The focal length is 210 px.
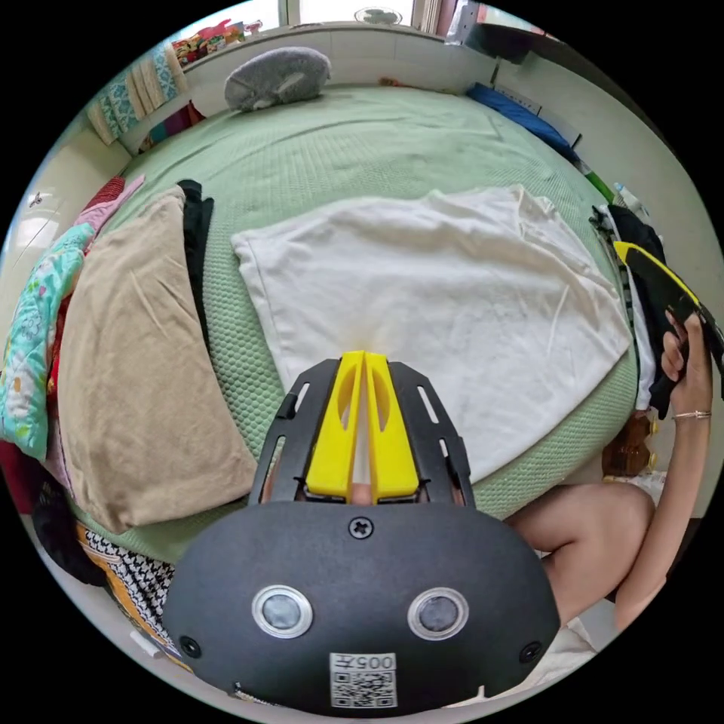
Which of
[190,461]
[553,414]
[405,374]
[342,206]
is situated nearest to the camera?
[405,374]

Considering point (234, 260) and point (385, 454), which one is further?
point (234, 260)

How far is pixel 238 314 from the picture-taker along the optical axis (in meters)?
0.192

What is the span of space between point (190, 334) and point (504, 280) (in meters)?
0.331

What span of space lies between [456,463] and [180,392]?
0.655 feet

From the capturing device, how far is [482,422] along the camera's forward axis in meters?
0.182

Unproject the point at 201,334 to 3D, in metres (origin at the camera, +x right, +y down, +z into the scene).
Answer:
(-0.147, -0.029, 0.156)

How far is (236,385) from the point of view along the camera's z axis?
0.606 ft

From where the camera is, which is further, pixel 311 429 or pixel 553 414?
pixel 553 414

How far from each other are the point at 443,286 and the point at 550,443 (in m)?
0.217

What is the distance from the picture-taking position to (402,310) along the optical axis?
0.200 meters

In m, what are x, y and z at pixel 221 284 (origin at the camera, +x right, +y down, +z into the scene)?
(-0.162, -0.092, 0.195)

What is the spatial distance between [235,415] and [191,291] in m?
0.129

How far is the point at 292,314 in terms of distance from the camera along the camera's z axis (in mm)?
196

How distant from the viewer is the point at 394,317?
19.9 cm

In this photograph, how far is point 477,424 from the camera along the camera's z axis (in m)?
0.182

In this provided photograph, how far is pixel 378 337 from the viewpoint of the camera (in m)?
0.196

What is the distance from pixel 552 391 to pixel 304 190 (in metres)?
0.403

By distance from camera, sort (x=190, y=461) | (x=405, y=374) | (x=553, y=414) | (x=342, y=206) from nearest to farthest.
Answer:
(x=405, y=374) < (x=190, y=461) < (x=553, y=414) < (x=342, y=206)

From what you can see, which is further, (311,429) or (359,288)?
(359,288)

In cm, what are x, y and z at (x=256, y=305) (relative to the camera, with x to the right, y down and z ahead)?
(-11.1, -6.2, 19.4)

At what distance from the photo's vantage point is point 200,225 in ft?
0.595

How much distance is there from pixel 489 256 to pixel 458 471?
255mm
